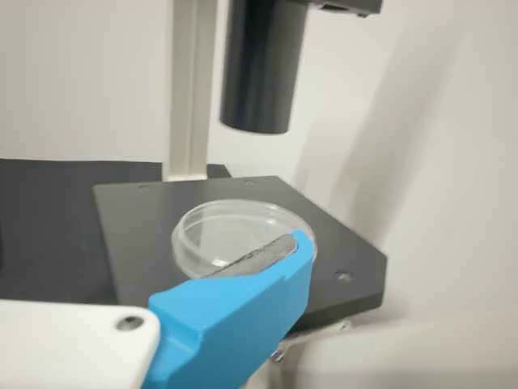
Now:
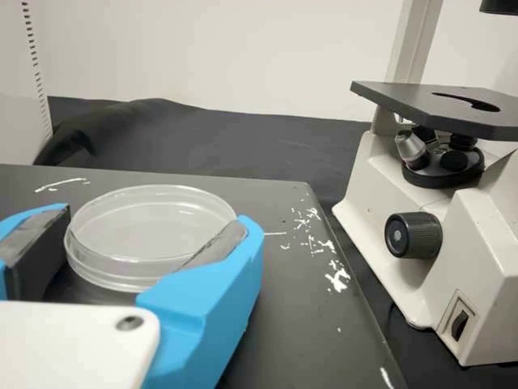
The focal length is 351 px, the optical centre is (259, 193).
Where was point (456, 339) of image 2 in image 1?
out of view
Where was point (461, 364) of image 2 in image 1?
out of view
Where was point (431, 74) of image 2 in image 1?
hidden
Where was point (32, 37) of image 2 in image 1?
out of view
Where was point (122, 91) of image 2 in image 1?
out of view
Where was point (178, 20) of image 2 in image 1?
out of view
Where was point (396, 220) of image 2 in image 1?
out of view
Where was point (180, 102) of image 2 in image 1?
out of view
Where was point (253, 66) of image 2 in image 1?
[45, 108]
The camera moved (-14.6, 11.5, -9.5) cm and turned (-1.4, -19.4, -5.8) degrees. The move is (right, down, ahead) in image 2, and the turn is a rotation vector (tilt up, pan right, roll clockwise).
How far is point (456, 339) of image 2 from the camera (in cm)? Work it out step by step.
Match in image 1: out of view, so can't triangulate
Estimated depth ~ 28.7 cm
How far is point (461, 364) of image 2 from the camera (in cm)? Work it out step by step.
Match in image 1: out of view, so can't triangulate
Estimated depth ~ 28.1 cm
